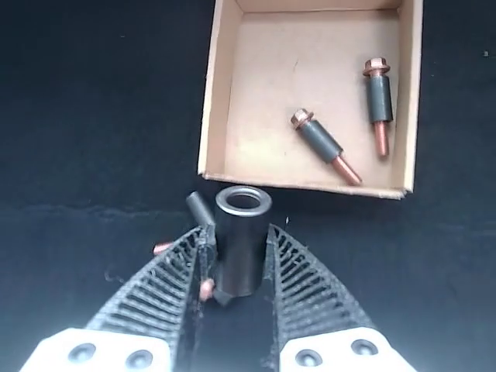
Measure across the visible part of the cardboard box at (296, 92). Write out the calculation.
Actual size: about 15.3 cm
Opposite edges: (206, 87), (417, 99)
Size in pixels = sqrt((417 - 206)^2 + (99 - 87)^2) = 211 px
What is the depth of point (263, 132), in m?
0.30
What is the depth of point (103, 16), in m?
0.35
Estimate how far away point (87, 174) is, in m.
0.35
